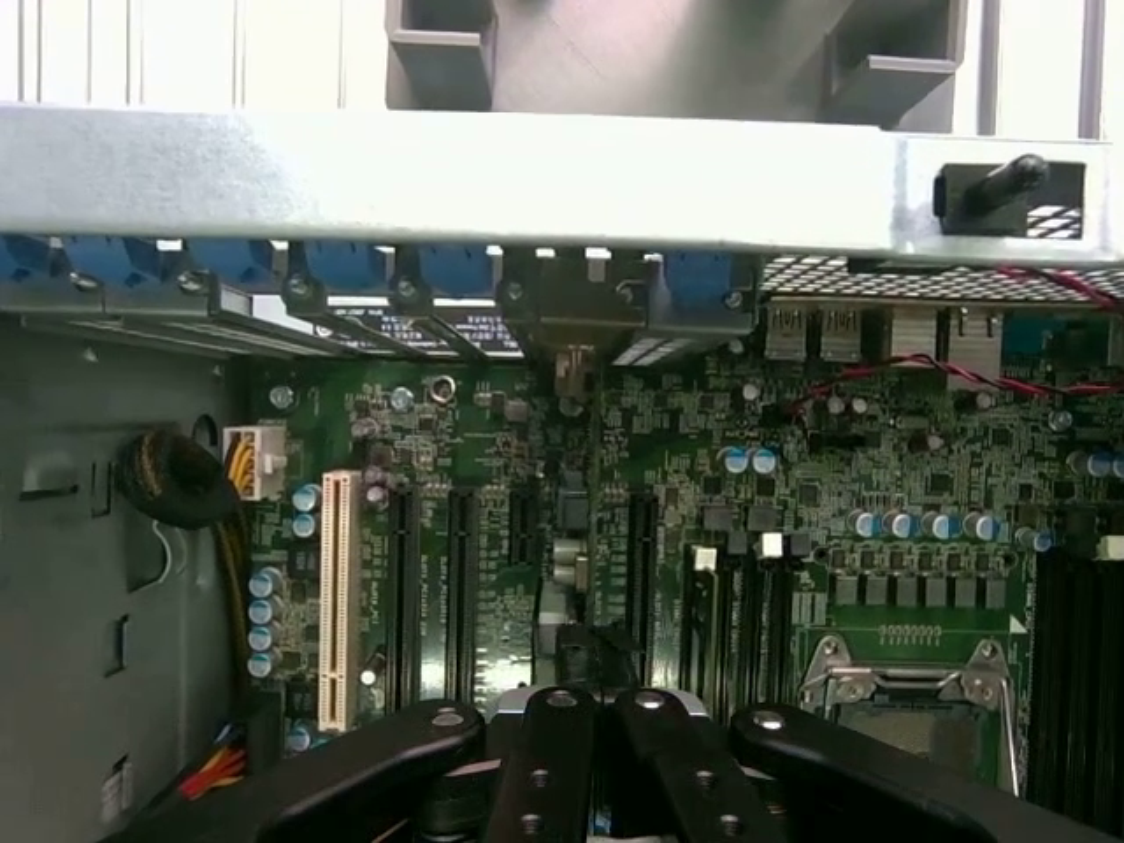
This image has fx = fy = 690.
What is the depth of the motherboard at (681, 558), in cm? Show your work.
Physical size ≈ 27.4 cm
Edge pixels: (253, 535), (1035, 578)
Size in pixels = √((1035 − 253)² + (578 − 535)²) = 783 px
Depth = focal length × physical size ÷ size in pixels = 690 × 27.4 ÷ 783 = 24.1 cm
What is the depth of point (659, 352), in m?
0.177
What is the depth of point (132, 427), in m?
0.184
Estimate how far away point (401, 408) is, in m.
0.237
